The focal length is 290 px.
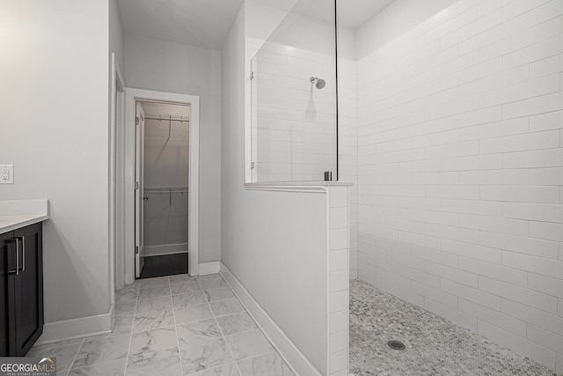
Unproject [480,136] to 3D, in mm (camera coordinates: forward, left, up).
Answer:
(1949, -1327, 346)

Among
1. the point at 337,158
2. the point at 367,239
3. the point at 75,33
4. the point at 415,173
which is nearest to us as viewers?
the point at 337,158

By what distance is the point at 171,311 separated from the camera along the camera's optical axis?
2.37 metres

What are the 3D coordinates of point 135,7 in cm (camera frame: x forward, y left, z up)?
(260, 130, 160)

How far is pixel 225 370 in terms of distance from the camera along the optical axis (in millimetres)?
1621

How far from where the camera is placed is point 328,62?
1.43m

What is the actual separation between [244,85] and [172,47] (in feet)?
4.42

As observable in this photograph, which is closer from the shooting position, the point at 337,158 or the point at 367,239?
the point at 337,158

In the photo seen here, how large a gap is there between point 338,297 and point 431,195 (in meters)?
1.43

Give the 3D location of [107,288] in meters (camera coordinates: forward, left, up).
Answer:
(2.04, 1.21, -0.70)

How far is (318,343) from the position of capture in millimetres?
1373

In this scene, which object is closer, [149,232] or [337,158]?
[337,158]

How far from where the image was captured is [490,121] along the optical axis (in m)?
1.89

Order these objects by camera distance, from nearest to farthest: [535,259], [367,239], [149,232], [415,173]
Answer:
[535,259], [415,173], [367,239], [149,232]

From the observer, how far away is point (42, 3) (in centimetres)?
189

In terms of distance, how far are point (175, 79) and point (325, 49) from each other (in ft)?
7.63

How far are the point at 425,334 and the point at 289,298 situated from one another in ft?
3.34

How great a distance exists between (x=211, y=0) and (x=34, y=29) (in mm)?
1312

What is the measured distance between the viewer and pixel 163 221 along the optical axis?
454 cm

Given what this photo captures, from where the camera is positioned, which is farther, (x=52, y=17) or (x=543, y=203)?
(x=52, y=17)

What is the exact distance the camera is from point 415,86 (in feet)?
8.11

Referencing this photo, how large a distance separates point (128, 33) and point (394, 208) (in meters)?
3.19

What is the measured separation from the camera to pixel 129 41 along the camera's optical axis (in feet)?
10.0
